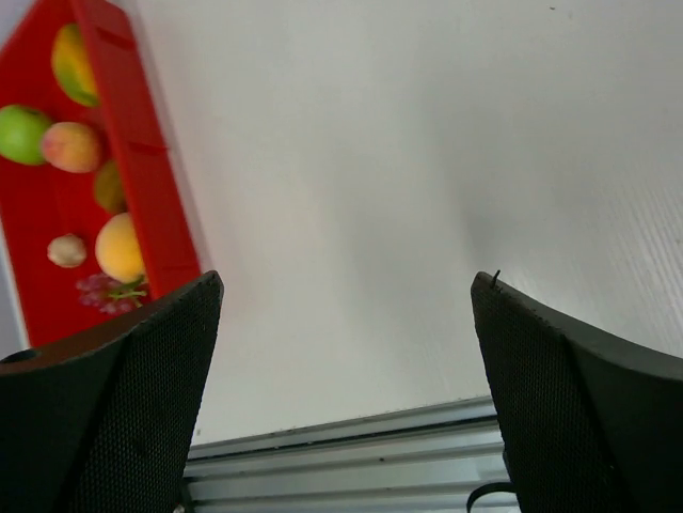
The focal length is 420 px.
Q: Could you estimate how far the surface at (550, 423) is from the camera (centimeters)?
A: 9
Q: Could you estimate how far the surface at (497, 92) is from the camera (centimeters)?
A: 35
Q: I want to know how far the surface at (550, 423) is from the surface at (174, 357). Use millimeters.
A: 92
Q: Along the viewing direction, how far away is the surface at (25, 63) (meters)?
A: 0.58
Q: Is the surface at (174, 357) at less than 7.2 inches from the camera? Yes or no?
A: yes
